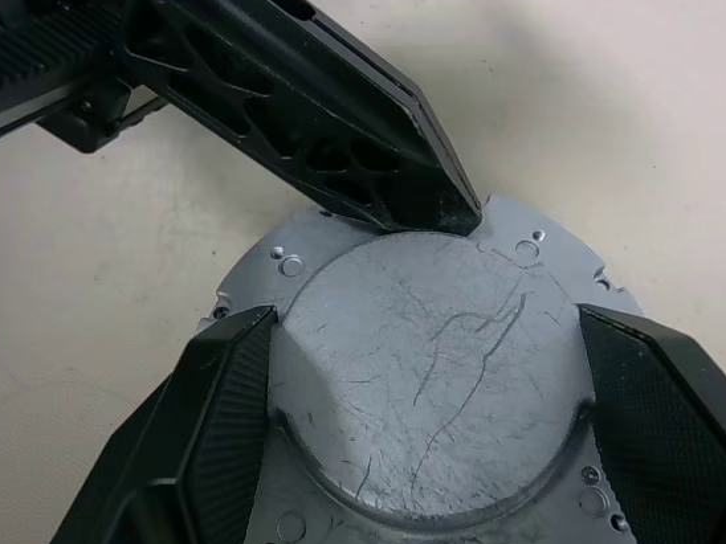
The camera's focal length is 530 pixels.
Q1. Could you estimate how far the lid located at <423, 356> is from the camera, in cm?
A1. 9.5 cm

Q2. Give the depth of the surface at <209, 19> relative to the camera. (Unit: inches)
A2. 3.3 in

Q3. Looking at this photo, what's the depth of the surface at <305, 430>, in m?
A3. 0.089 m

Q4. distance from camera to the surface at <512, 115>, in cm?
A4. 16.4 cm

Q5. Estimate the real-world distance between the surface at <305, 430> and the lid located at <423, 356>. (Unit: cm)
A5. 2.4 cm

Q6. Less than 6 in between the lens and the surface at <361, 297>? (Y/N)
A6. Y

